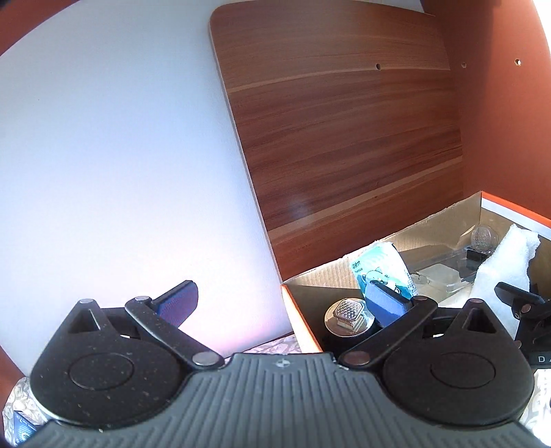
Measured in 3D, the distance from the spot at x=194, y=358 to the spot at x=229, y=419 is 2.5 cm.
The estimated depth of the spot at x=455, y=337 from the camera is 6.1 cm.
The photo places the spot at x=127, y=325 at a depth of 8.3 cm.
